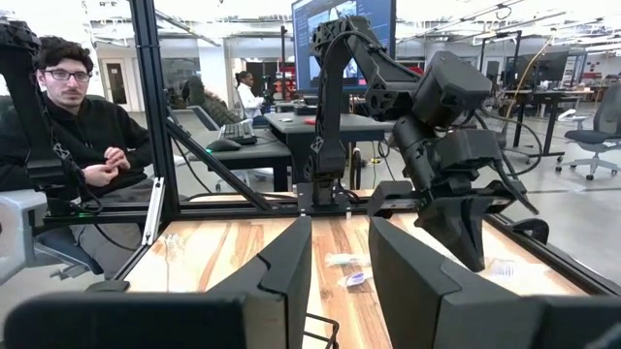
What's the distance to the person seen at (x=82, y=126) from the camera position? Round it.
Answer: The range from the camera to the person seen at (x=82, y=126) is 1.34 metres.
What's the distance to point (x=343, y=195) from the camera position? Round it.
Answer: The range from the camera to point (x=343, y=195) is 0.80 metres.
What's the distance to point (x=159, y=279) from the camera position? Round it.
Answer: The range from the camera to point (x=159, y=279) is 0.52 metres.
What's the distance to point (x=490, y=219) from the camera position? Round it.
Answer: The range from the camera to point (x=490, y=219) is 0.71 metres.
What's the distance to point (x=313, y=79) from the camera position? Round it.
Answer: The range from the camera to point (x=313, y=79) is 1.39 metres.
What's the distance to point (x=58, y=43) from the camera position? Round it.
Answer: The range from the camera to point (x=58, y=43) is 1.14 metres.
